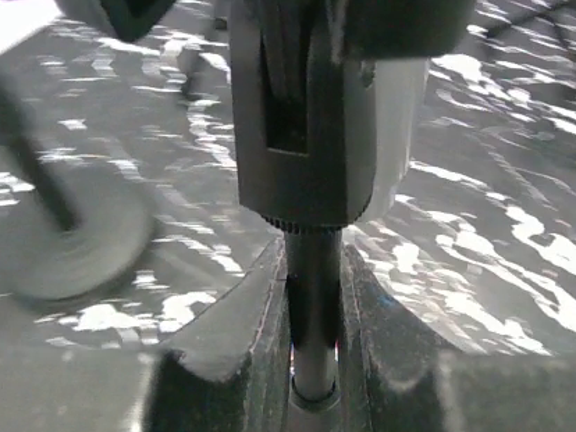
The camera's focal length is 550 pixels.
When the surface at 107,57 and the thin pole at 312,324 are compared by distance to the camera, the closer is the thin pole at 312,324.
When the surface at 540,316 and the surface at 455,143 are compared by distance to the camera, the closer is the surface at 540,316.
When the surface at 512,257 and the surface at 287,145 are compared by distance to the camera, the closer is the surface at 287,145.
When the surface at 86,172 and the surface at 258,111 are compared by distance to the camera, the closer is the surface at 258,111.
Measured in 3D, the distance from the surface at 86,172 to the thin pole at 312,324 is 32.8 cm.
